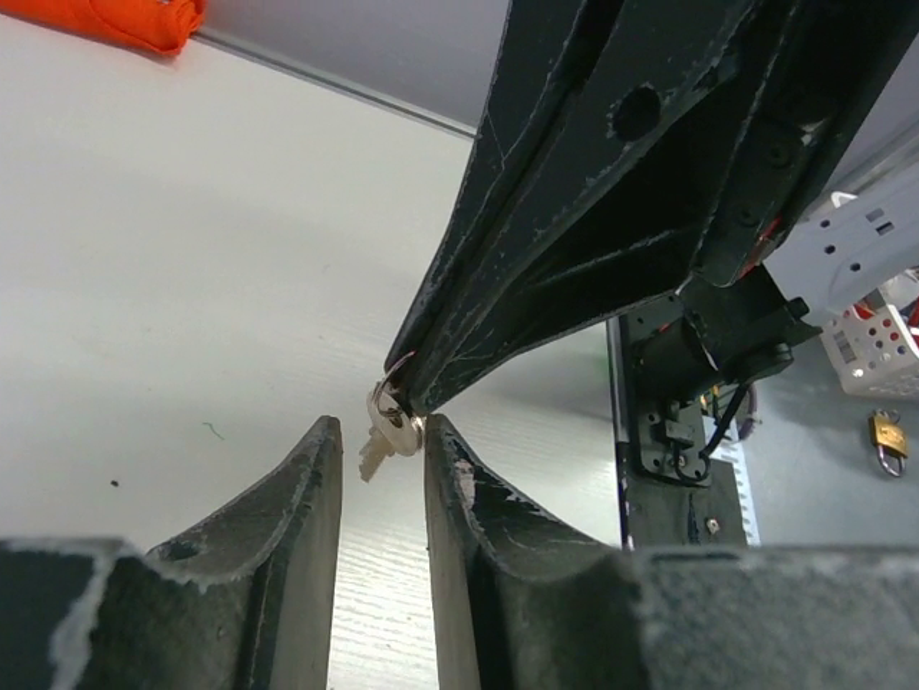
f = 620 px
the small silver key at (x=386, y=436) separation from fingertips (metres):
0.010
